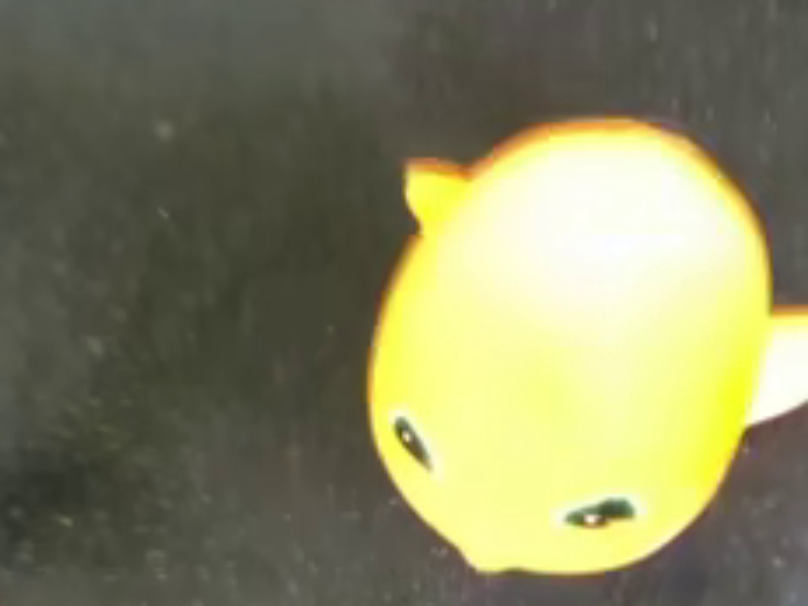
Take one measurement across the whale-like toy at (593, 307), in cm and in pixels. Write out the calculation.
Actual span ~ 7.0 cm
Edge pixels: (393, 475), (737, 188)
Span in pixels = sqrt((737 - 393)**2 + (475 - 188)**2) = 448 px
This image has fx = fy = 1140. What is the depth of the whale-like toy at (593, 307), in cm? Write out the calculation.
Depth = focal length * actual span / span in pixels = 1140 * 7.0 / 448 = 17.8 cm
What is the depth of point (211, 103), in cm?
32.9
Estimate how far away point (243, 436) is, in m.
0.303
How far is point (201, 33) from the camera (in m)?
0.335
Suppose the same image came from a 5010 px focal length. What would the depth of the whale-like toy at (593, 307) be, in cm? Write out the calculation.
Depth = focal length * actual span / span in pixels = 5010 * 7.0 / 448 = 78.3 cm
